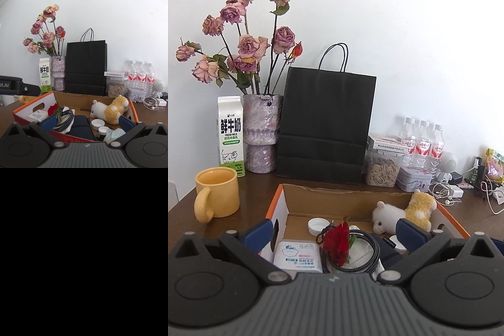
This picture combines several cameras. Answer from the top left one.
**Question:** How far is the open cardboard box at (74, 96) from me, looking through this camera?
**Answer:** 39 cm

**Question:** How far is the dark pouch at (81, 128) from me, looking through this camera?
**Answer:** 23 cm

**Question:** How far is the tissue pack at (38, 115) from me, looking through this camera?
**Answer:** 26 cm

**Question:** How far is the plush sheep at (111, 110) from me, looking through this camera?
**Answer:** 27 cm

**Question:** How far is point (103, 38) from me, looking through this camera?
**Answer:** 58 cm

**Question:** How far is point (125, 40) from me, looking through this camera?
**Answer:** 54 cm

